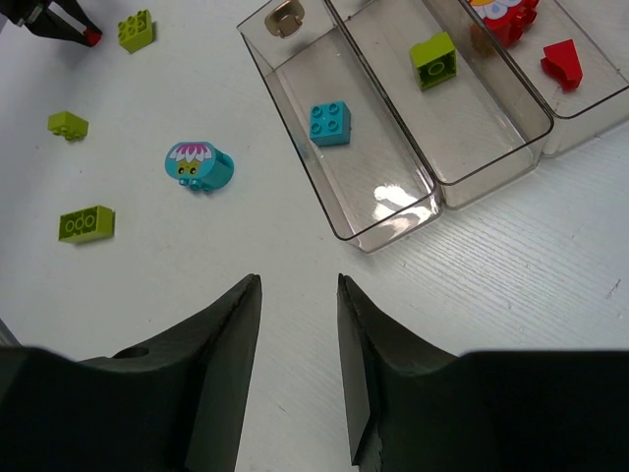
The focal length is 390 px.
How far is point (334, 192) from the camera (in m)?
0.348
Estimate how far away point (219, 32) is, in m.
0.443
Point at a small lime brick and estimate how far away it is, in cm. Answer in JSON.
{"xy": [66, 125], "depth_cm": 47.4}
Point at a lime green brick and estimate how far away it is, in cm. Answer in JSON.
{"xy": [88, 225], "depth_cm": 43.5}
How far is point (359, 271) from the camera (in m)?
0.326
